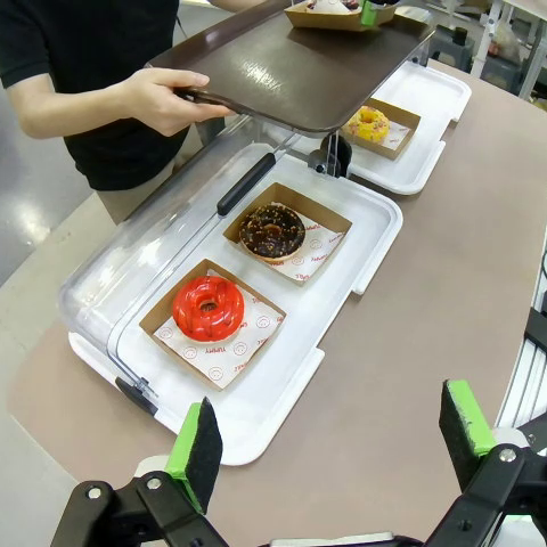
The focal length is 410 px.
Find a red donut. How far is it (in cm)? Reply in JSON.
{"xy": [206, 304], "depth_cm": 51.7}
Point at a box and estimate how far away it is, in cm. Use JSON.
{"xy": [277, 193], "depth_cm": 63.1}
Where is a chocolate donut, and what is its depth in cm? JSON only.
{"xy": [272, 230], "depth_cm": 58.6}
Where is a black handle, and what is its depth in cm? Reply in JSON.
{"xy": [267, 162], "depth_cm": 42.0}
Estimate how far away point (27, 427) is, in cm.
44.9
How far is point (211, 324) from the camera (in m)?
0.50
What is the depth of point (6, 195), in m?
1.83
